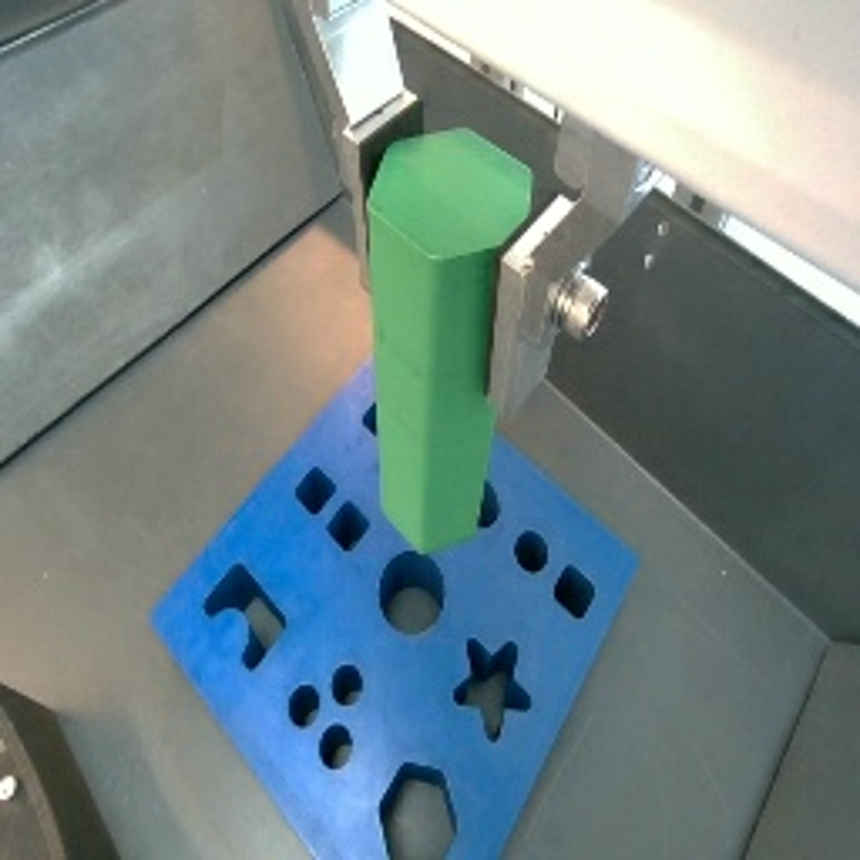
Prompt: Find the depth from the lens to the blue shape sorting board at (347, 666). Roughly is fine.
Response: The camera is 320 mm from the blue shape sorting board at (347, 666).

